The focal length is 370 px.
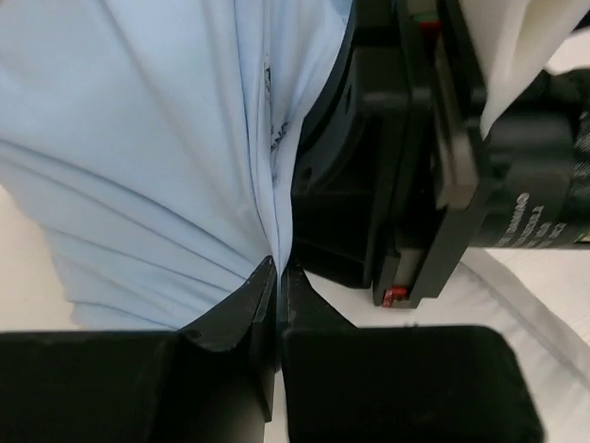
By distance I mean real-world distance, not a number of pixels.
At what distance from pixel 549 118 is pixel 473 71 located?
0.133 feet

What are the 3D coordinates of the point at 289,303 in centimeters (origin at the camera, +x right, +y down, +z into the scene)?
(-0.1, 2.1, 9.4)

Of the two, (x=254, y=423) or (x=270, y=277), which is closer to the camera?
(x=254, y=423)

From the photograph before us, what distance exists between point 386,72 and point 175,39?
112 millimetres

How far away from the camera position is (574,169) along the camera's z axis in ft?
0.362

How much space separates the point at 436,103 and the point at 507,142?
34mm

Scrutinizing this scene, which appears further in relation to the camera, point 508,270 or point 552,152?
point 508,270

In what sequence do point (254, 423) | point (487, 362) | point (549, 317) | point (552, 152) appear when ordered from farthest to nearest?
point (549, 317) → point (552, 152) → point (254, 423) → point (487, 362)

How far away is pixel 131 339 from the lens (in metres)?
0.033

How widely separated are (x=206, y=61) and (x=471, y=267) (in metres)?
0.192

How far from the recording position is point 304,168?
0.467ft

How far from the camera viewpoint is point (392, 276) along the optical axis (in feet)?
0.451

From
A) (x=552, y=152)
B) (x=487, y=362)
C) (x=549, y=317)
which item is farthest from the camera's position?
(x=549, y=317)

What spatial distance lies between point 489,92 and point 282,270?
83 mm

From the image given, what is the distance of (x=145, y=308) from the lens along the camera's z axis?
8.93 inches

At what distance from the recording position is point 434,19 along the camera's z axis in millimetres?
105

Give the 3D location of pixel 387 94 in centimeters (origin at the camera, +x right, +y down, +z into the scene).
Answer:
(2.3, -3.2, 9.3)

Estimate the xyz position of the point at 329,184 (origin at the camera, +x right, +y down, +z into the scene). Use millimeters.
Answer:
(12, -13, 128)

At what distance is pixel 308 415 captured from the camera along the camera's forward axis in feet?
0.098

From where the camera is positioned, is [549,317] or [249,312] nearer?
[249,312]

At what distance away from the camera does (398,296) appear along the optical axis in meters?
0.150

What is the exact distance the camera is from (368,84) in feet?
0.313

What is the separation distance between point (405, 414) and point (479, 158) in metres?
0.077
